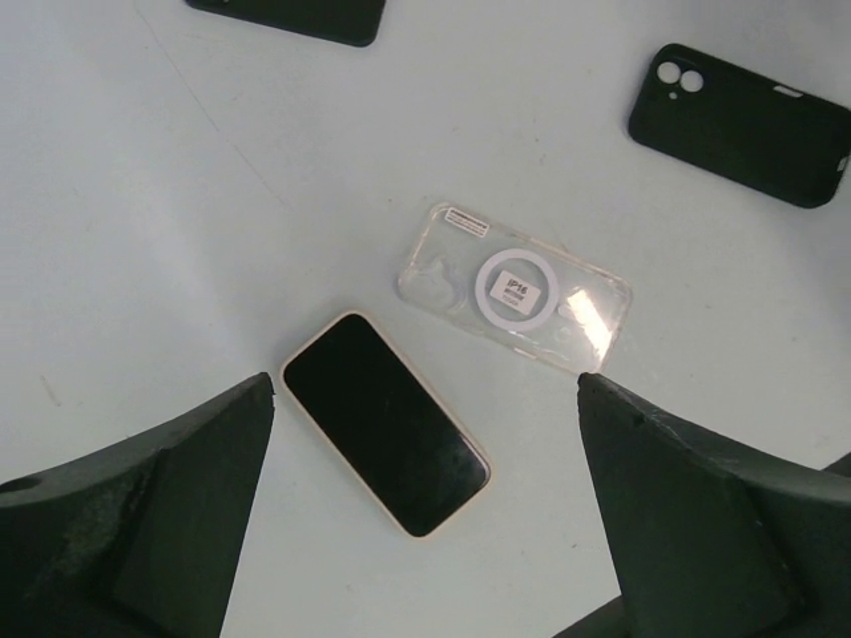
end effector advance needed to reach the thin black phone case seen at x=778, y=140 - 9.8 inches
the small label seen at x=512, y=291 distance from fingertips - 8.4 inches
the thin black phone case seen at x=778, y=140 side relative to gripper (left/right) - right
